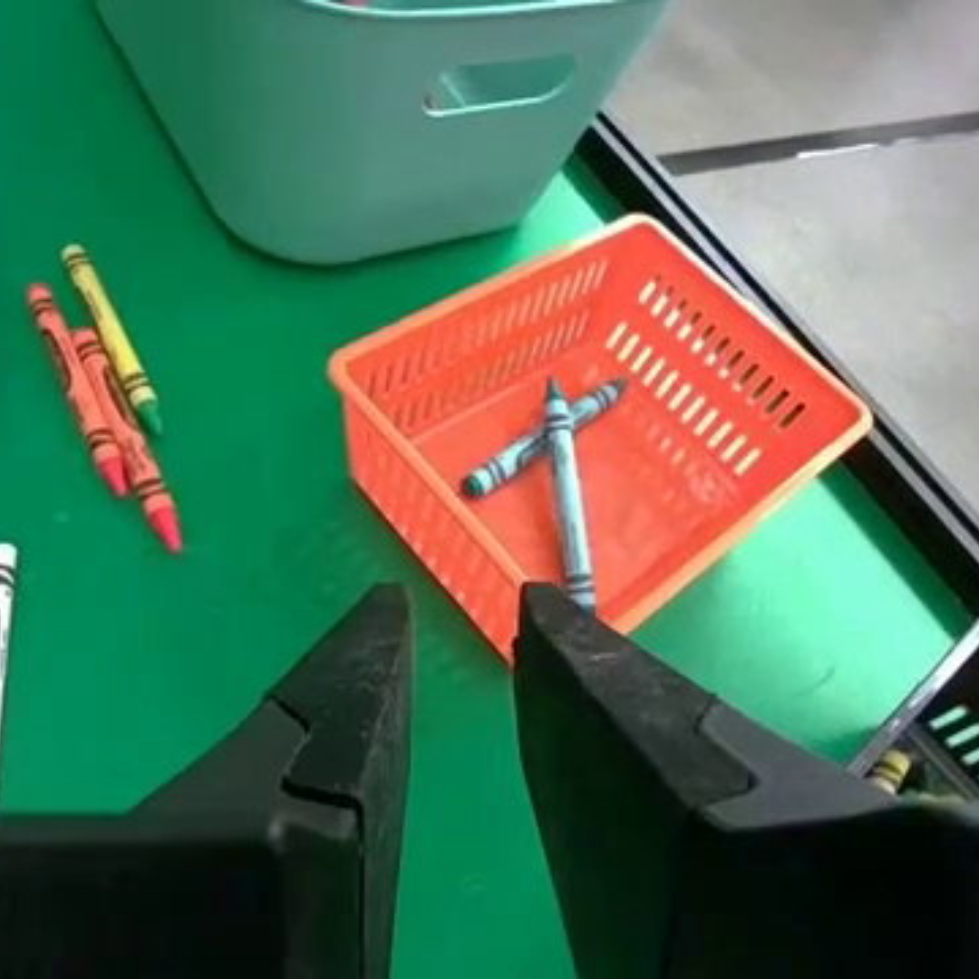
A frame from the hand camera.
Do I correct left or right to get aligned with the orange basket at (735, 420)? Use a full sentence.
Answer: Measured against the claw, the orange basket at (735, 420) lies right.
Do I correct left or right to get aligned with the yellow crayon at (137, 384)? Use a full sentence.
Answer: Measured against the claw, the yellow crayon at (137, 384) lies left.
How far should I advance the hand so its fingertips are level with the orange basket at (735, 420) (centimeters)? Round it. Use a full sentence.
Answer: In the pointing direction, the distance still to close between the jaws and the orange basket at (735, 420) is 22 cm.
remaining end effector advance to the yellow crayon at (137, 384) (centimeters)? Round it. Use a full sentence.
Answer: The gripper's remaining advance to be level with the yellow crayon at (137, 384) is 20 cm.
